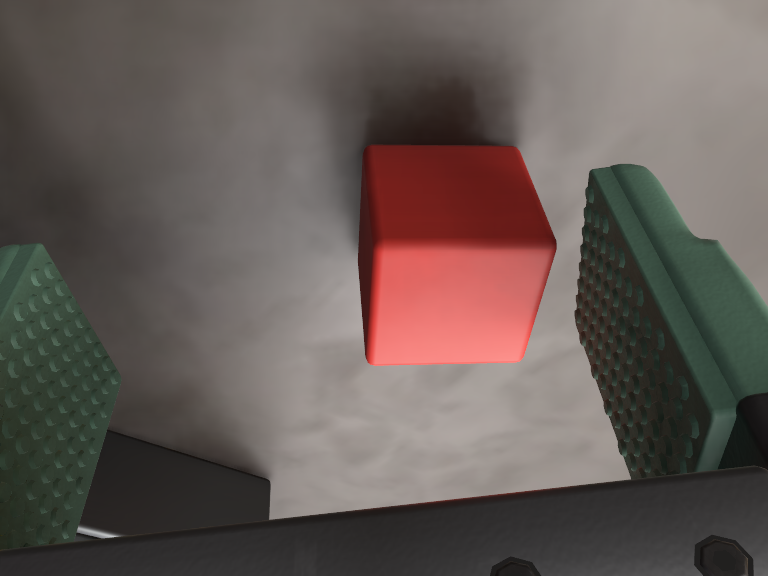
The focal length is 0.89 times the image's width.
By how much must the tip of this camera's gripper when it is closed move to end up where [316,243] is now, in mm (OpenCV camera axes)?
(-6, -10, 32)

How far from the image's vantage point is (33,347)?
0.114m

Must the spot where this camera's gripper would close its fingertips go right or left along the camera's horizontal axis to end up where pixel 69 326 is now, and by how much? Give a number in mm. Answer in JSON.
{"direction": "left", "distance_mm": 47}

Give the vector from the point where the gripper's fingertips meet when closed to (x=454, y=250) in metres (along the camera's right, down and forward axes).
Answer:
(0.023, -0.006, -0.008)

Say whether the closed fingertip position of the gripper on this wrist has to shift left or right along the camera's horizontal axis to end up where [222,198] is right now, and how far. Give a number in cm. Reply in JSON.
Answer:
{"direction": "left", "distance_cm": 2.5}

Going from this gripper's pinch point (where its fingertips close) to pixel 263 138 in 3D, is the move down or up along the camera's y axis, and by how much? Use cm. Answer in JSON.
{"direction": "up", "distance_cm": 3.0}

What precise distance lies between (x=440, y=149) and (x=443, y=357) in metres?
0.043

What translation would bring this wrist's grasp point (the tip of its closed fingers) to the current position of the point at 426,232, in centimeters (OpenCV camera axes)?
(1.8, -0.9, -0.7)

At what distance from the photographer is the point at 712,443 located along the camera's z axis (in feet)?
0.267

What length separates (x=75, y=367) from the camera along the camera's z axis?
0.412ft

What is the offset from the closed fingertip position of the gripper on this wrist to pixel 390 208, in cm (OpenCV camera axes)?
(1.2, -1.4, -0.3)

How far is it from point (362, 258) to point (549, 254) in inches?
1.65

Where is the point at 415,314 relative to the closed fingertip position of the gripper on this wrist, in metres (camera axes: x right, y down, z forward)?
(0.016, 0.006, 0.002)

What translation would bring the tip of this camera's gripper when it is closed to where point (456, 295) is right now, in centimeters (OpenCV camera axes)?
(2.4, 0.2, -0.1)

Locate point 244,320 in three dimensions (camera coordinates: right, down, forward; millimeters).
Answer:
(-36, 8, 179)

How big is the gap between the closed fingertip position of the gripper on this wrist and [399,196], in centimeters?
2.1

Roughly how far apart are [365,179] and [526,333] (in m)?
0.045

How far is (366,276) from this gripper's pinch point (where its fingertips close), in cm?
1.0

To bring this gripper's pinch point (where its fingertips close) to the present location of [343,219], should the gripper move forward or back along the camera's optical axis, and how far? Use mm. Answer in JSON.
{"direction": "forward", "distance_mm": 28}

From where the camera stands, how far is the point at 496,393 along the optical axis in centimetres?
21.0
